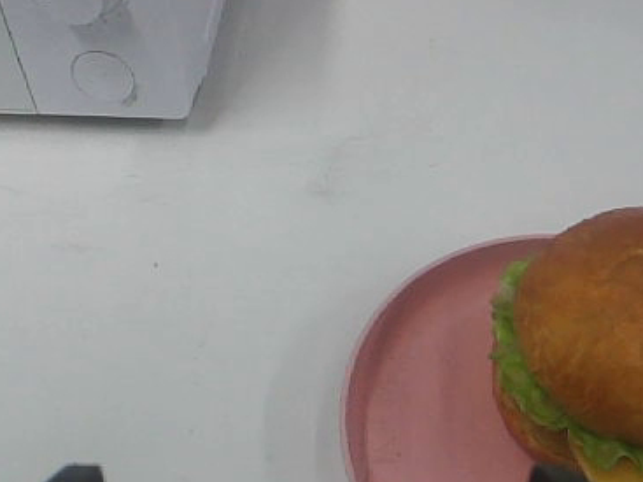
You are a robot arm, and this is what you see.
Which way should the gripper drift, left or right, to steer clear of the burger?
Left.
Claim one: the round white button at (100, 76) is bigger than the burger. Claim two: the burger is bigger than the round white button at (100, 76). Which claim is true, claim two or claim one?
Claim two.
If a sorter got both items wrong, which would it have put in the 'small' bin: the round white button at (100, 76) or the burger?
The burger.
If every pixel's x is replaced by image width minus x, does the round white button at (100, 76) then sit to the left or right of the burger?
Right.
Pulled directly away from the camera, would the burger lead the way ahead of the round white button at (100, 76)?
No.
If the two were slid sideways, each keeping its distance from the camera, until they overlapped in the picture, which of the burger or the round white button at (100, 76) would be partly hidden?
The round white button.
